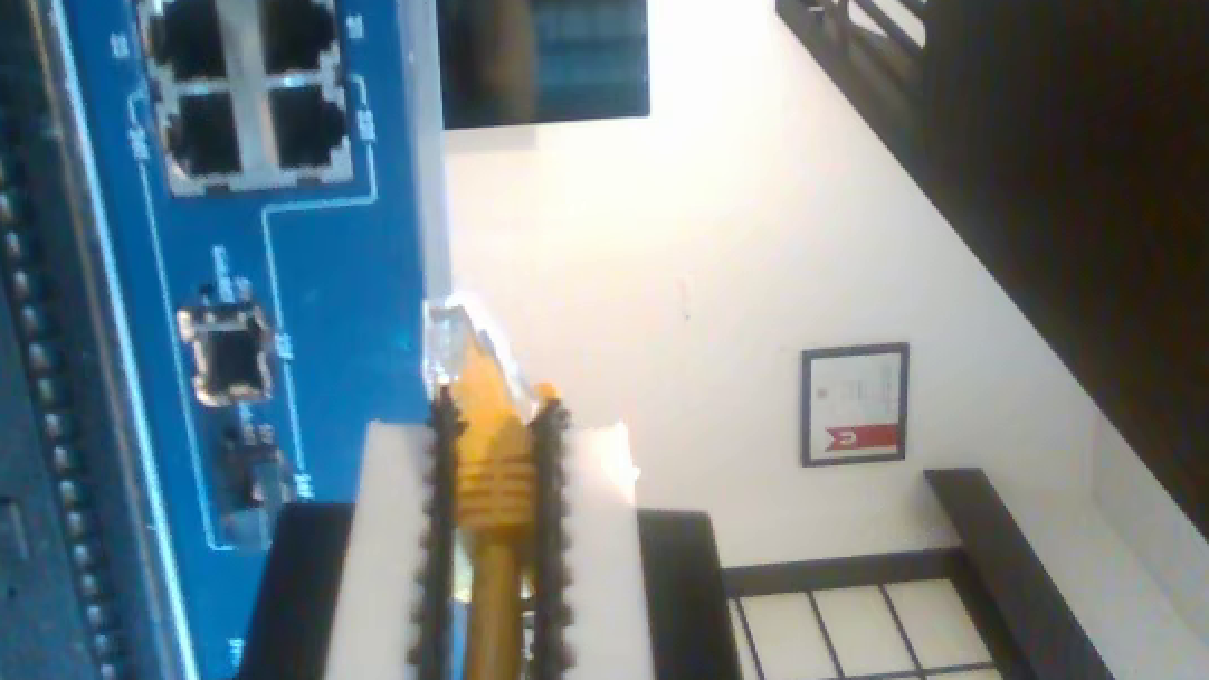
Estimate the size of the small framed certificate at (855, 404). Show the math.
Actual size ≈ 28.8 cm
Endpoints: (803, 404), (906, 404)
Size in pixels = 906 - 803 = 103 px
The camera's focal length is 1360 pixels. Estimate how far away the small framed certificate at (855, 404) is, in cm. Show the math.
Distance from the camera = focal length · actual size / size in pixels = 1360 · 28.8 / 103 = 380.3 cm
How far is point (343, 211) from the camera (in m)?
0.20
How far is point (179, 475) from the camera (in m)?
0.21
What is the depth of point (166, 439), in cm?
20.7
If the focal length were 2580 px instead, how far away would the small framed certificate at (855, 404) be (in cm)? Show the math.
Distance from the camera = focal length · actual size / size in pixels = 2580 · 28.8 / 103 = 721.4 cm
